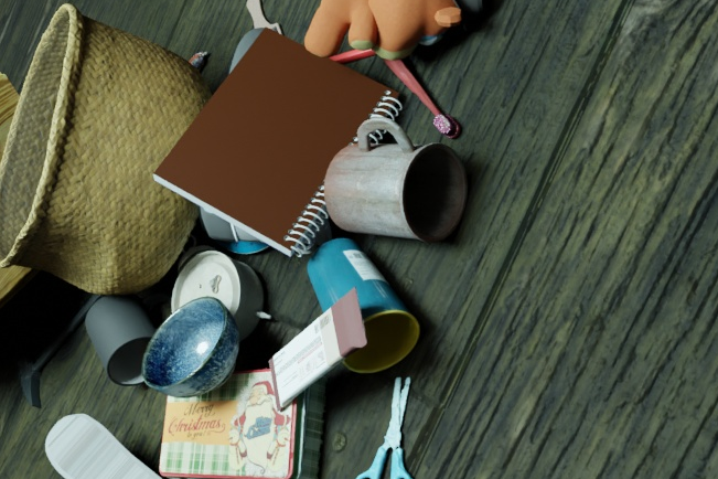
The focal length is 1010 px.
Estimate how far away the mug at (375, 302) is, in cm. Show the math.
Opposite edges: (335, 237), (389, 368)
Real size parallel to the image plane: about 13.5 cm
Size in pixels = sqrt((389 - 335)^2 + (368 - 237)^2) = 142 px
Distance from the camera = focal length * real size / size in pixels = 1010 * 13.5 / 142 = 96.0 cm
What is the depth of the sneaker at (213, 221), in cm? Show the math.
Opposite edges: (244, 34), (317, 249)
Real size parallel to the image plane: about 24.1 cm
Size in pixels = sqrt((317 - 244)^2 + (249 - 34)^2) = 227 px
Distance from the camera = focal length * real size / size in pixels = 1010 * 24.1 / 227 = 107.2 cm
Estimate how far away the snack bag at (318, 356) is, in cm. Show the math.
Opposite edges: (355, 289), (278, 410)
Real size parallel to the image plane: about 13.2 cm
Size in pixels = sqrt((355 - 278)^2 + (410 - 289)^2) = 143 px
Distance from the camera = focal length * real size / size in pixels = 1010 * 13.2 / 143 = 93.2 cm
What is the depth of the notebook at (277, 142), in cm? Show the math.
Opposite edges: (331, 60), (225, 220)
Real size parallel to the image plane: about 19.3 cm
Size in pixels = sqrt((331 - 225)^2 + (220 - 60)^2) = 192 px
Distance from the camera = focal length * real size / size in pixels = 1010 * 19.3 / 192 = 101.5 cm
